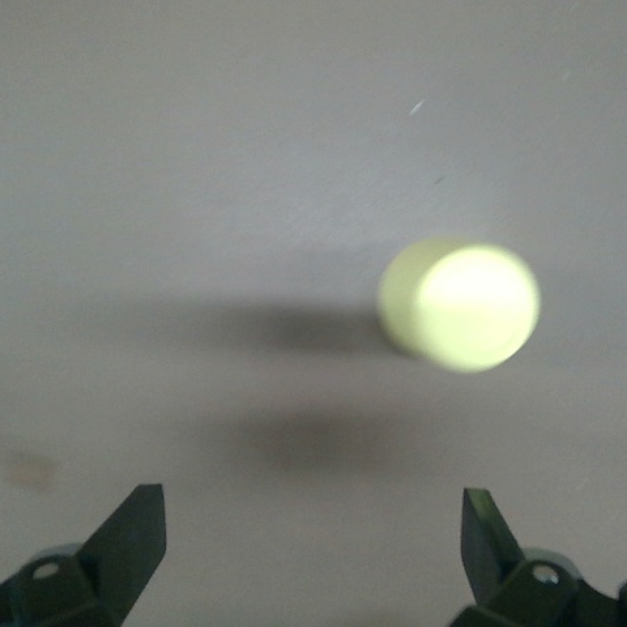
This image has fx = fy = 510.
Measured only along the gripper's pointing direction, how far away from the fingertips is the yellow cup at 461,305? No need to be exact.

approximately 7 cm

